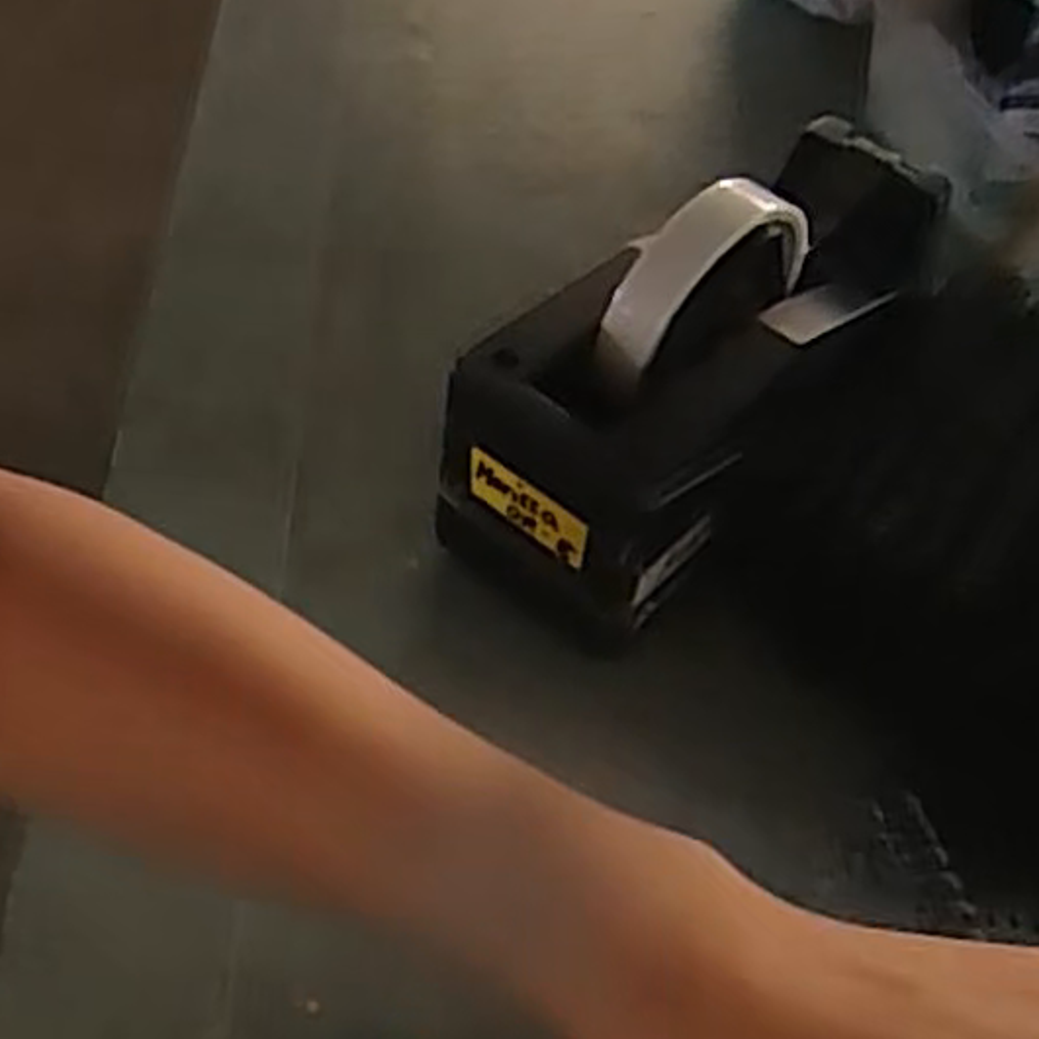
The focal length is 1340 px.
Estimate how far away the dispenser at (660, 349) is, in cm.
46.0
